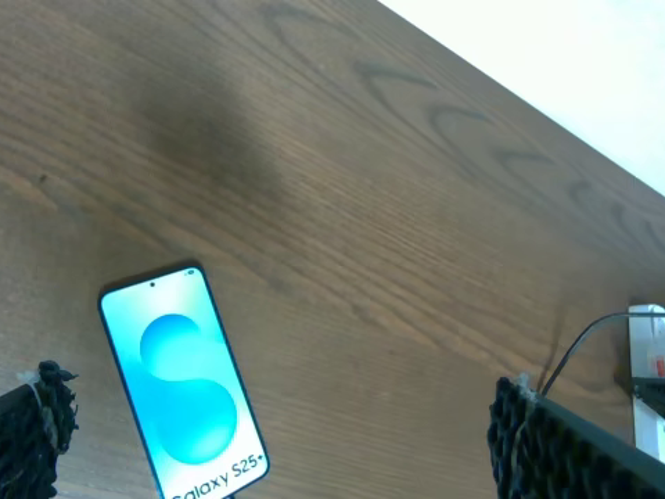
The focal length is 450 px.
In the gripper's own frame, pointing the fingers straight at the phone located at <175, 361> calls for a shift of 74mm to the left and 128mm down.
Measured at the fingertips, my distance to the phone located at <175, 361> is 224mm.
